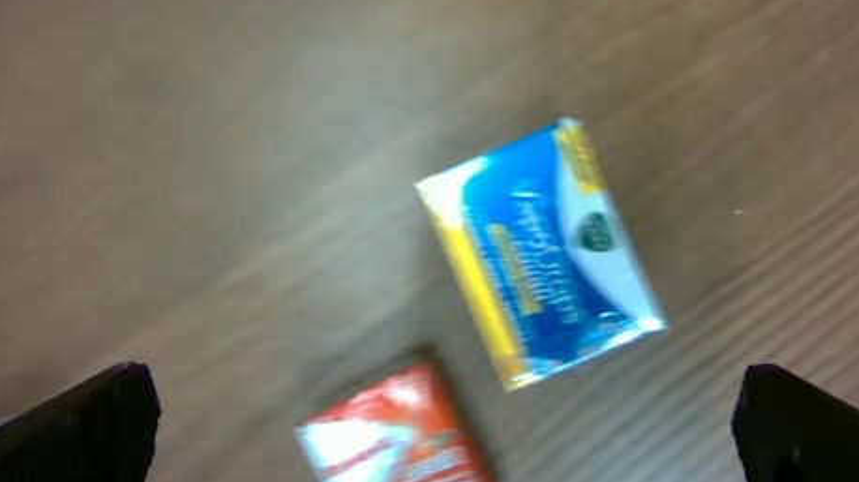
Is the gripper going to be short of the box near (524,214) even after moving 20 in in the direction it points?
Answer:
no
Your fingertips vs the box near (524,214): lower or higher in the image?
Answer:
lower
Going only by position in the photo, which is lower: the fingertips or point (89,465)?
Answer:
point (89,465)
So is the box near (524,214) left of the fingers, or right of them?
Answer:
right
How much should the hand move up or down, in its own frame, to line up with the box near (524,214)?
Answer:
down 2.7 in
